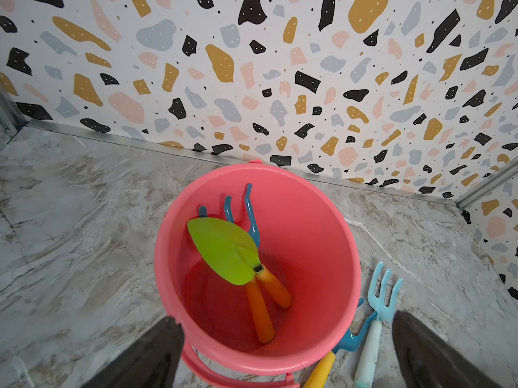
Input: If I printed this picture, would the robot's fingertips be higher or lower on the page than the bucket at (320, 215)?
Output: Lower
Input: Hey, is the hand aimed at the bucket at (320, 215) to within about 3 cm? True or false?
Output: False
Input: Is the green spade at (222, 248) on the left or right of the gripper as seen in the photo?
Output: Left
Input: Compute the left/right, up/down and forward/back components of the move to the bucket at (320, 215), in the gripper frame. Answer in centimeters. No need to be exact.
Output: 4 cm to the right / 6 cm down / 19 cm forward
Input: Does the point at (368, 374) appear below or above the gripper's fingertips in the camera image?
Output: Below
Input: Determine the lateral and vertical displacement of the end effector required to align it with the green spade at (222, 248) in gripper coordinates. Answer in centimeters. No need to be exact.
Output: 7 cm to the left / 7 cm down
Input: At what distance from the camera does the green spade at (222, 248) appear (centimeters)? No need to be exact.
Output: 25 cm
